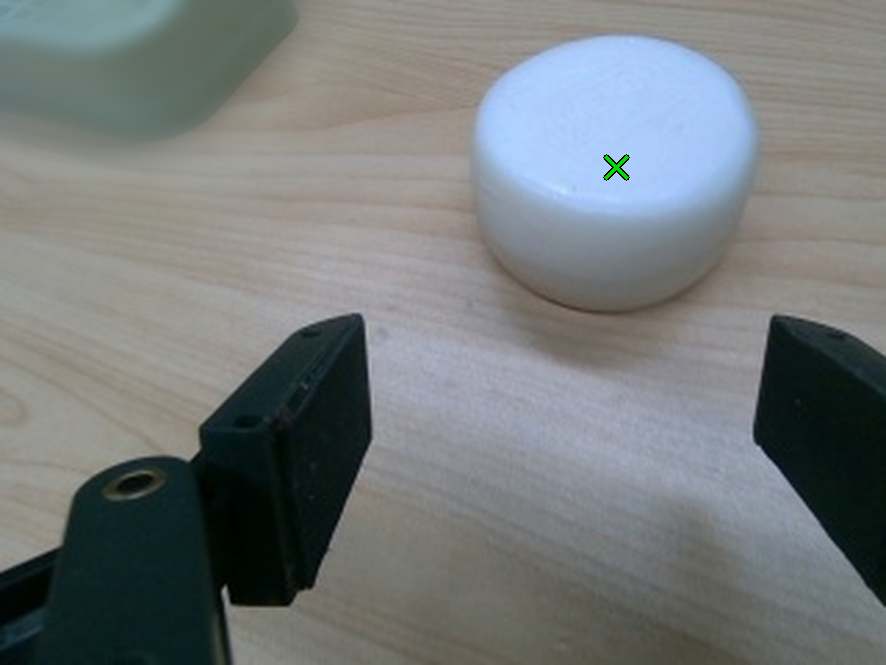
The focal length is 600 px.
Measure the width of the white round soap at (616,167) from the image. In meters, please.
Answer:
Approx. 0.059m.
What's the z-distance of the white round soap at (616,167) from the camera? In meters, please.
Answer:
Approx. 0.122m.
